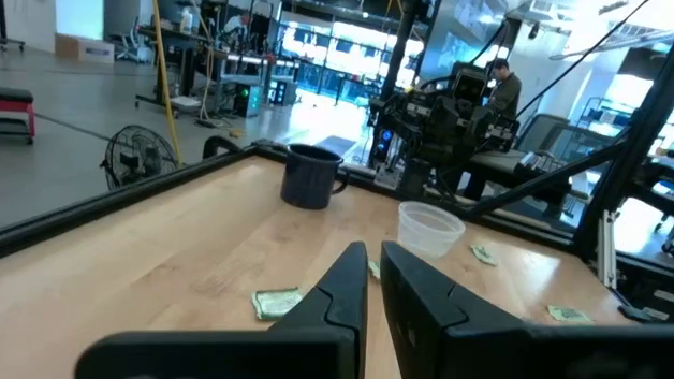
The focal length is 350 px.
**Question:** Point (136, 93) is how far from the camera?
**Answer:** Its depth is about 4.71 m.

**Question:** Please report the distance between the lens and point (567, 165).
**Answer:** 0.68 m from the camera.

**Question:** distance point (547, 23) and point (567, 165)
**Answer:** Estimated: 5.19 m.

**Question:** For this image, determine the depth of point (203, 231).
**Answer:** I'd estimate 0.45 m.

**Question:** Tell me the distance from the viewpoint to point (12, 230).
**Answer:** Point (12, 230) sits about 0.34 m away.

